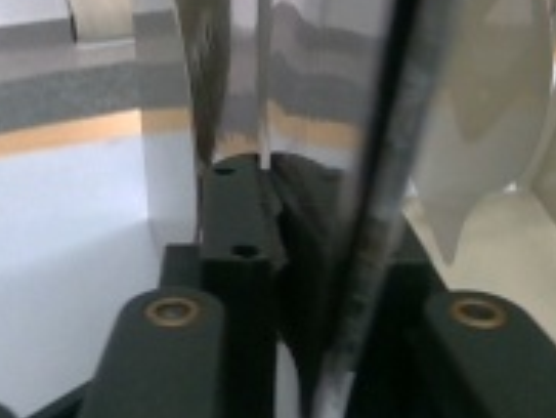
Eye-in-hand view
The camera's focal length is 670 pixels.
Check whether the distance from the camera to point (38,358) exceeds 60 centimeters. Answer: No
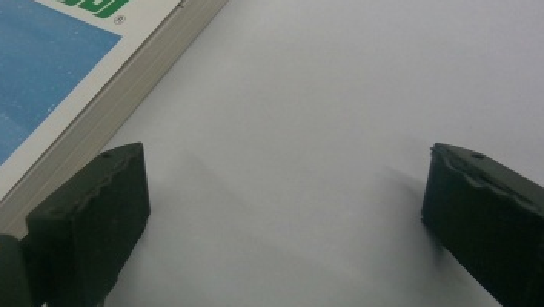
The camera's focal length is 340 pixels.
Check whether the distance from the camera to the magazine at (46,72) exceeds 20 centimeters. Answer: No
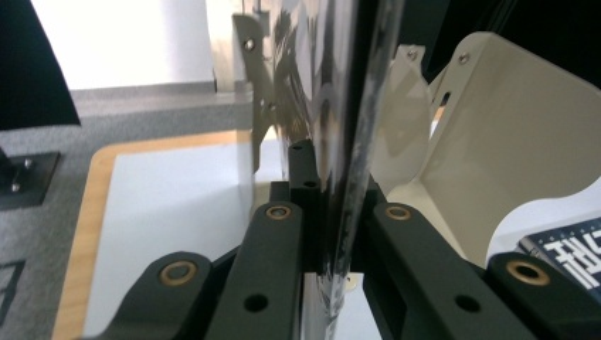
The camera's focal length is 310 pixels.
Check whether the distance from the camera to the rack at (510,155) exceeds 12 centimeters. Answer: Yes
